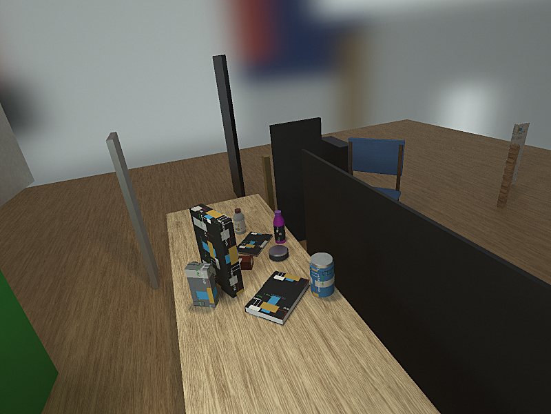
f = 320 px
Query: What's the z-distance of the can at pixel (278,253) from the camera?
Result: ~135 cm
Query: camera to the jar at pixel (321,274) distance pls
Result: ~109 cm
Query: Is the camera more than 300 cm away from the bottle at pixel (279,228)? Reply YES or NO.
Result: NO
Query: Depth to the box at pixel (202,284), please.
Result: ~110 cm
Query: In this image, which is closer: the point at (314,286) or the point at (87,349)?
Result: the point at (314,286)
